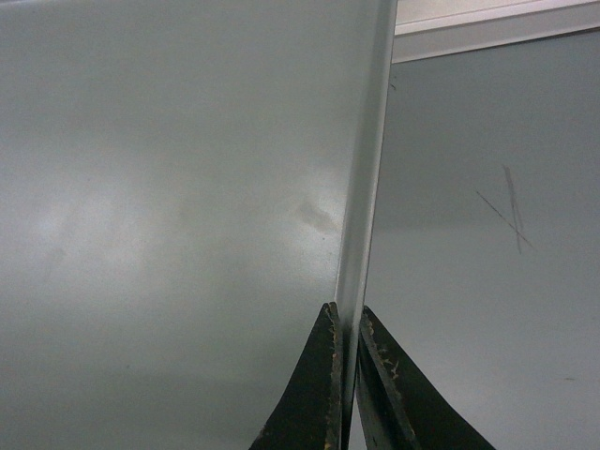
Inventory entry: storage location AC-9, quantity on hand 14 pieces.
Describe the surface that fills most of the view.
A smooth, slightly shiny grey surface
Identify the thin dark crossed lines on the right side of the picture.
Scratches or scuff marks
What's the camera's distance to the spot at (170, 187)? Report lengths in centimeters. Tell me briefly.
I'd estimate 13.1 cm.
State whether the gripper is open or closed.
Closed, or nearly closed
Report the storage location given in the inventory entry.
The storage location is AC-9.
